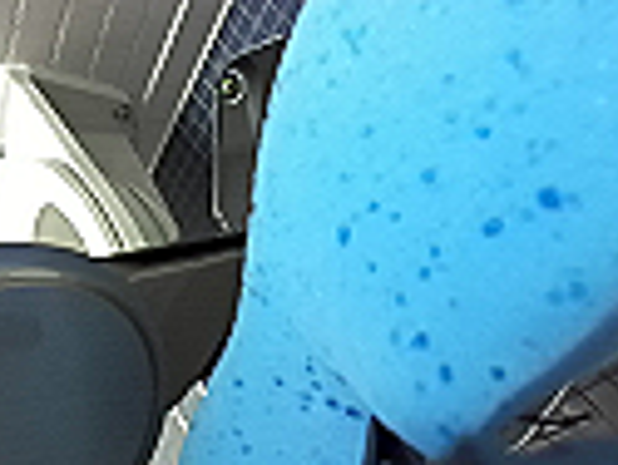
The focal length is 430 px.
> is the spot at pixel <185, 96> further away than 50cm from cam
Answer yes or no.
yes
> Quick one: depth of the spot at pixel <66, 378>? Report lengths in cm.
17
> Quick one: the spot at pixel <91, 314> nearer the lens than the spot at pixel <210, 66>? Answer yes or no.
yes
